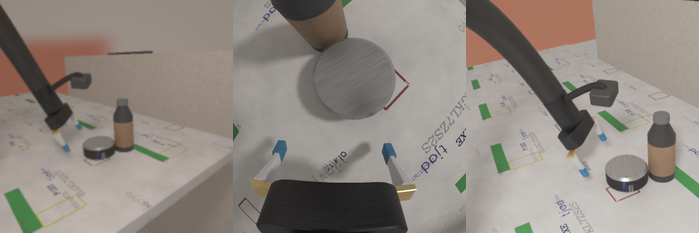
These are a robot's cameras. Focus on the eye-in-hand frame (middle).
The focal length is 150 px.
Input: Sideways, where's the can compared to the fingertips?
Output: 1.8 cm right
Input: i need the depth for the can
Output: 14.3 cm
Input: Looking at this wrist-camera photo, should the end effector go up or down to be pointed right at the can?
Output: Up
